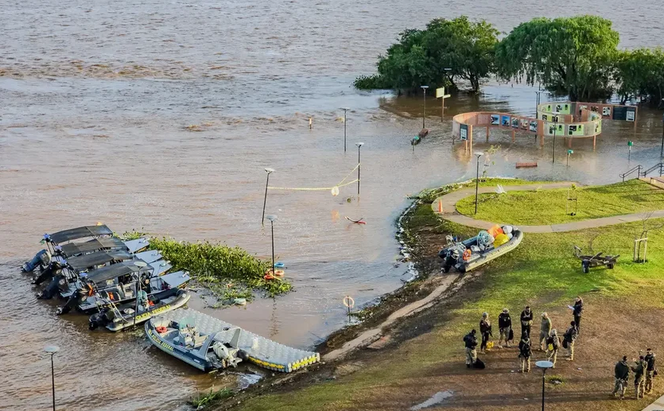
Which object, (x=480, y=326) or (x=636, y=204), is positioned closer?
(x=480, y=326)

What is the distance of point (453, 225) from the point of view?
48.8 meters

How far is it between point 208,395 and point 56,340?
31.2ft

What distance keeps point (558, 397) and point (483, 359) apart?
3683 mm

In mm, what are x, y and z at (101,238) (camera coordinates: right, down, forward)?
(-11715, 1697, 45598)

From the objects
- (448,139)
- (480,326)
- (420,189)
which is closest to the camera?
(480,326)

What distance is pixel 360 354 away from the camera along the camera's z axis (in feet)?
114

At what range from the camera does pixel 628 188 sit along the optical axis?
2140 inches

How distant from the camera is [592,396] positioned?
1109 inches

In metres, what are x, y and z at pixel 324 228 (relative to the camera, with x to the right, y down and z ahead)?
(-0.42, 1.34, 52.12)

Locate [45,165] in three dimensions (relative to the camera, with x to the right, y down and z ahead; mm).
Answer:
(-21370, -2968, 67011)

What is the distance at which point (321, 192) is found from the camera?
5919cm

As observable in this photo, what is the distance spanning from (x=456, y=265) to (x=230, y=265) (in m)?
11.3

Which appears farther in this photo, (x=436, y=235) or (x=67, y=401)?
(x=436, y=235)

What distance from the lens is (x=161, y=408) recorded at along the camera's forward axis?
32437 mm

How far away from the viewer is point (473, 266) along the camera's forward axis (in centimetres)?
4275

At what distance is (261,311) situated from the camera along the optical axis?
40781mm

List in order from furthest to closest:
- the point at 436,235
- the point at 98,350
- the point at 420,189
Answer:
the point at 420,189, the point at 436,235, the point at 98,350

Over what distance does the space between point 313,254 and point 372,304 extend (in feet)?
24.8

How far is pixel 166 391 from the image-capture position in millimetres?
33718

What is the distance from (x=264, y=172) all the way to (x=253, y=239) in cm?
1462

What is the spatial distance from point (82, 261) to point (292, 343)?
1155 centimetres
